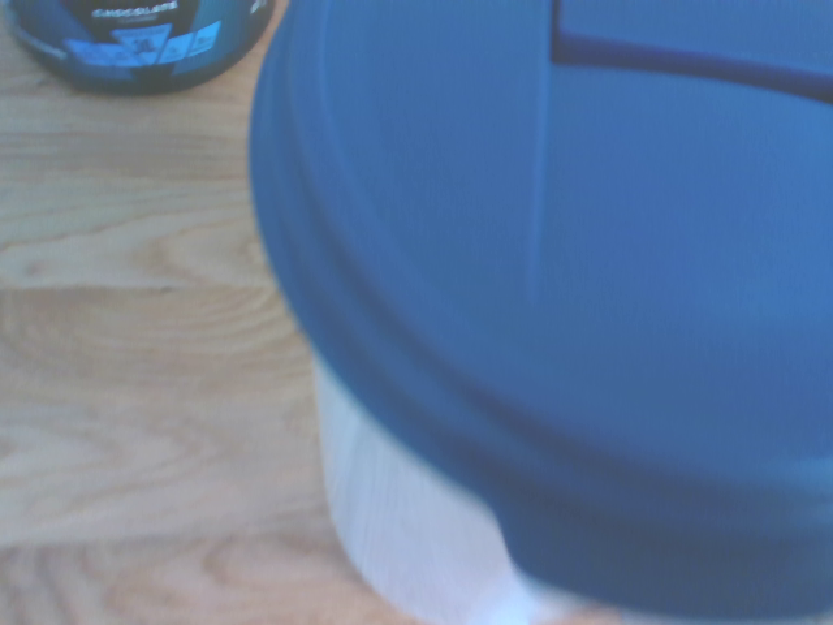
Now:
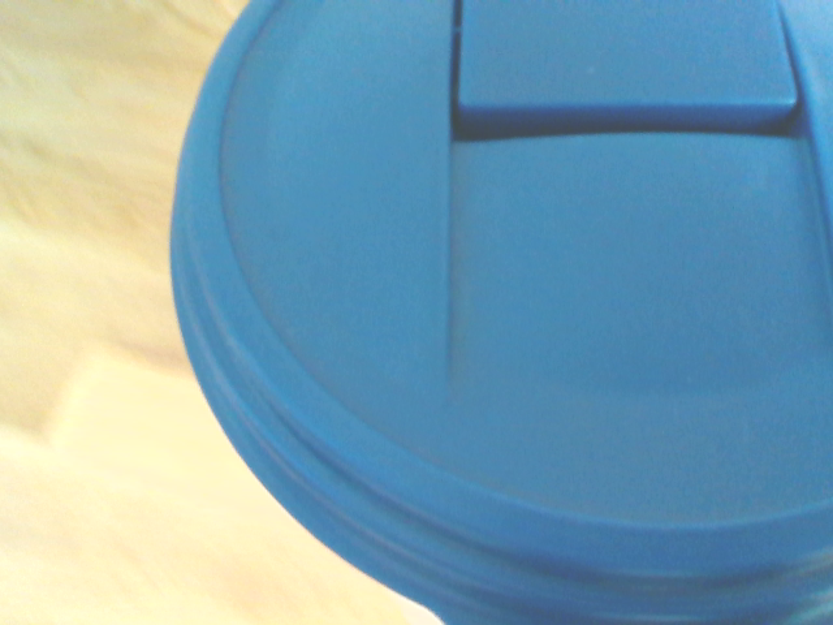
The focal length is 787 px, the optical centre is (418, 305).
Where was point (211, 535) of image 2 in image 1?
out of view
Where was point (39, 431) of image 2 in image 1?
out of view
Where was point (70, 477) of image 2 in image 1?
out of view
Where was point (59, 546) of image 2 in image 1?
out of view
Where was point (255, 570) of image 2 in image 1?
out of view
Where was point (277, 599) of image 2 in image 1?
out of view
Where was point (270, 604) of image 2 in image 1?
out of view
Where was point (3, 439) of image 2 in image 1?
out of view
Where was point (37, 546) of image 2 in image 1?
out of view
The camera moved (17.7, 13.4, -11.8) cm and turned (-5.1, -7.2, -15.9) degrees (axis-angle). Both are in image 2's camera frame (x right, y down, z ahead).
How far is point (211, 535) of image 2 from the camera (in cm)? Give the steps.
Match in image 1: out of view, so can't triangulate
Depth ~ 35.5 cm
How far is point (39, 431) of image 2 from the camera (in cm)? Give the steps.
Match in image 1: out of view, so can't triangulate
Depth ~ 36.5 cm
